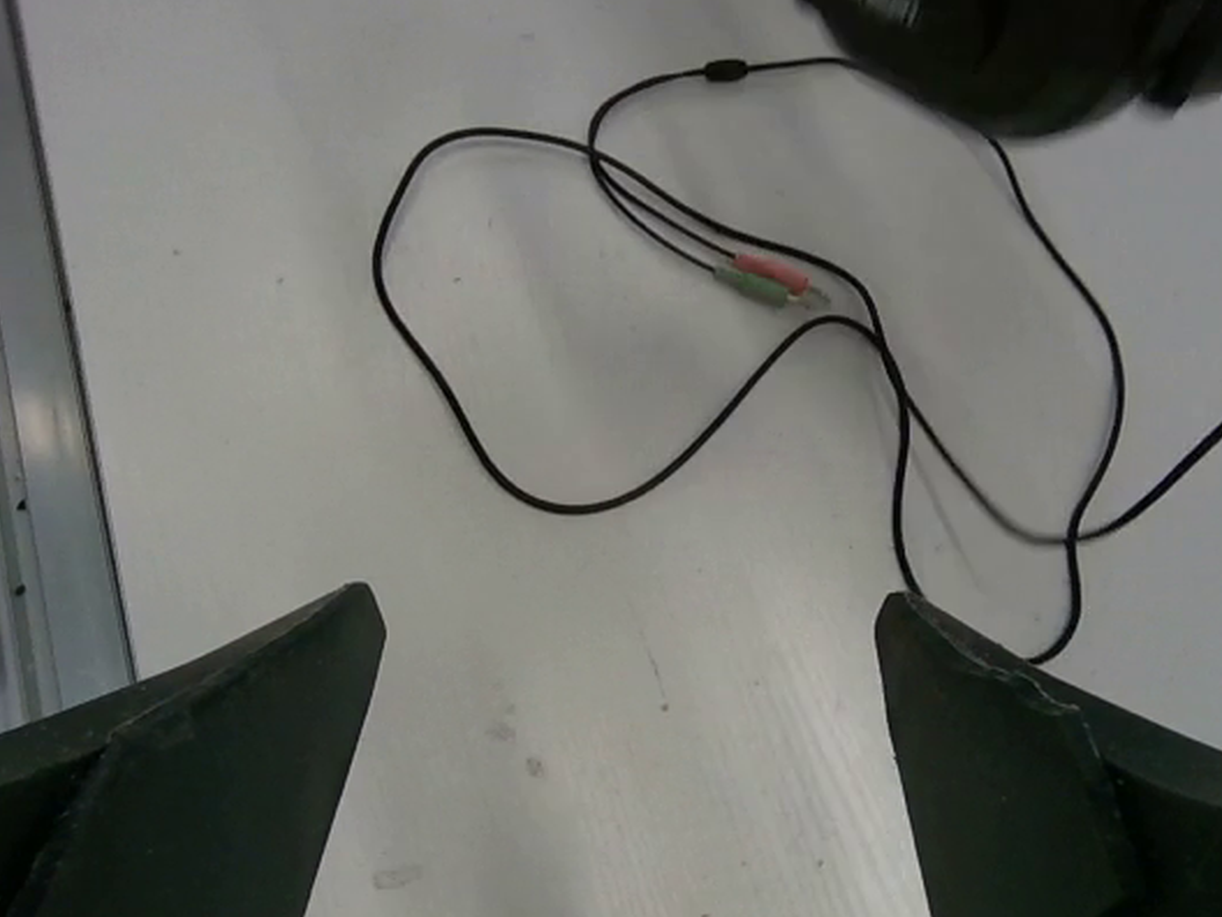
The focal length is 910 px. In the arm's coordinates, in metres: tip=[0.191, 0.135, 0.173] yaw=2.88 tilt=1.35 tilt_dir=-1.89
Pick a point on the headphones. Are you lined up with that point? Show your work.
Headphones: at (1012, 49)
Spot straight below the gripper: (515, 779)
Offset right in the image ≈ 0.073 m
Offset up in the image ≈ 0.121 m
Image right, in the arm's axes = (cos(yaw), sin(yaw)) = (cos(2.88), sin(2.88)) = (-0.966, 0.259)
Image up, in the arm's axes = (-sin(yaw), cos(yaw)) = (-0.259, -0.966)
Move = offset right × image right + offset up × image up = 0.073 × (-0.966, 0.259) + 0.121 × (-0.259, -0.966) = (-0.102, -0.098) m
New position = tip + move = (0.191, 0.135) + (-0.102, -0.098) = (0.089, 0.037) m
Length of the move = √((-0.102)² + (-0.098)²) = 0.141 m
Lined up (within 0.02 m)? 0.141 ≥ 0.02, so no
